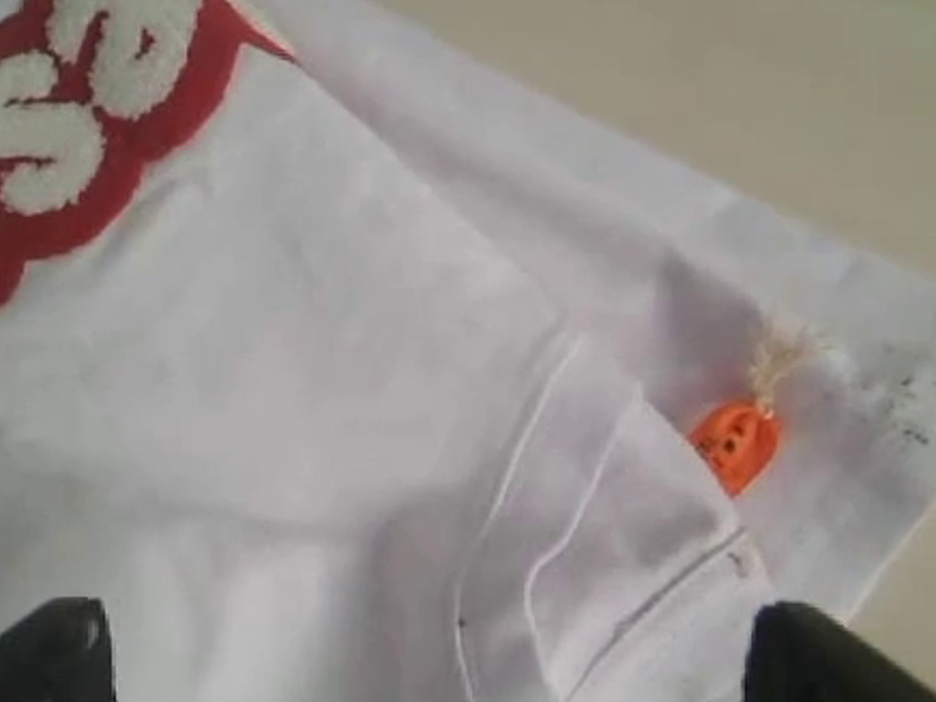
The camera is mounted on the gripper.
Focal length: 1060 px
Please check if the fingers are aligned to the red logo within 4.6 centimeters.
Nope
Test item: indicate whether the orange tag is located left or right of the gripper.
Right
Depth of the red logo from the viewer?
~26.6 centimeters
